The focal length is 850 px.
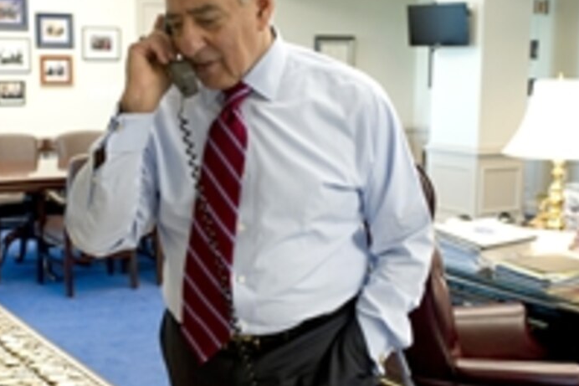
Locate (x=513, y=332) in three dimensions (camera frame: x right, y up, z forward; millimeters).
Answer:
(699, -436, 2639)

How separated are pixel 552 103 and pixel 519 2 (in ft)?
13.6

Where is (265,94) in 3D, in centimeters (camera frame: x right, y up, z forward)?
(-4, 17, 151)

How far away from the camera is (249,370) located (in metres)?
1.46

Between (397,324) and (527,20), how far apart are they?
6217 millimetres

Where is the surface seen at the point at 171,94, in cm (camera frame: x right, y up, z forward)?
(-21, 18, 156)

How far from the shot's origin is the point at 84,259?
610 cm

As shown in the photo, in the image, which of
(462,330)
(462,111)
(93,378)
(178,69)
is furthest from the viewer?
(462,111)

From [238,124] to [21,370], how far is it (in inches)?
29.9

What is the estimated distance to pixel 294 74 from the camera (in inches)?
60.6

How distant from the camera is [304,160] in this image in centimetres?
150

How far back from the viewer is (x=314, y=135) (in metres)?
1.52

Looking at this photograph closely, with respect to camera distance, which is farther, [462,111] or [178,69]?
[462,111]

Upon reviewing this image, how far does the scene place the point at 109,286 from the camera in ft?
19.1

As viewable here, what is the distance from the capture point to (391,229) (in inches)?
63.2

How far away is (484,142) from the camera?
713 cm

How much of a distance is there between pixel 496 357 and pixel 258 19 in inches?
61.9

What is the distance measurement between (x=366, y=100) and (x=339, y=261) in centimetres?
29

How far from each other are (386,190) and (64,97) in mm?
7715

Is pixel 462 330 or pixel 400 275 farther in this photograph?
pixel 462 330

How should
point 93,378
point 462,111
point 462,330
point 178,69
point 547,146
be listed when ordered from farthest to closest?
1. point 462,111
2. point 547,146
3. point 462,330
4. point 93,378
5. point 178,69

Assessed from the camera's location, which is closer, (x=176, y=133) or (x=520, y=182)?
(x=176, y=133)

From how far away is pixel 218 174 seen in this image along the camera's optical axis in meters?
1.48
